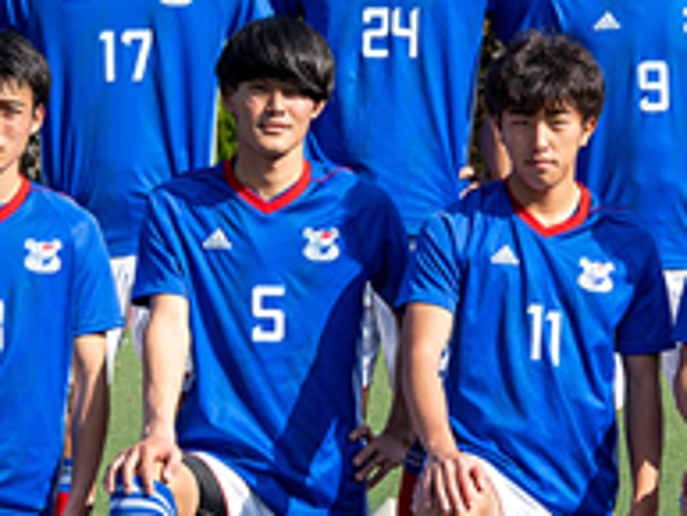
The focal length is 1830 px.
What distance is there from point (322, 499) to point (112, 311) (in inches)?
25.2

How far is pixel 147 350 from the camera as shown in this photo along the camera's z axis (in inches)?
163

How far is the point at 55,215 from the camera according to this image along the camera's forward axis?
13.9ft

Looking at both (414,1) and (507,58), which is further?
(414,1)

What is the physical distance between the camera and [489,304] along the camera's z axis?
162 inches

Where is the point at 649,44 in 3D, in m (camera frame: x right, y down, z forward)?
(0.78, -0.55, 4.63)

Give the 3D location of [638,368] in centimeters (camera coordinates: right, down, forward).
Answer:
(67, 25, 410)

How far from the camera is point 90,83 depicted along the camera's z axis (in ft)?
15.4

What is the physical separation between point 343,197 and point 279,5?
879mm

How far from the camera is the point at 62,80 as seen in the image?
4728mm

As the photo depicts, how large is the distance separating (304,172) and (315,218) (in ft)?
0.40

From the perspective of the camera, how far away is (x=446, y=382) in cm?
420

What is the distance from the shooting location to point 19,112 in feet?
13.8

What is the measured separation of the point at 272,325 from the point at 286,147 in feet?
1.34

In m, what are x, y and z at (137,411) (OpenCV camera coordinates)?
(-1.04, 0.78, 9.50)

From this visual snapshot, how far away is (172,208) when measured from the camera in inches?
167

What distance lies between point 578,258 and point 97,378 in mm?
1106

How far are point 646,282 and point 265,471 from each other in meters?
0.96

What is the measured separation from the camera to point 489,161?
478 centimetres

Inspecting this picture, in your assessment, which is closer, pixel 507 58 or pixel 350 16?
pixel 507 58
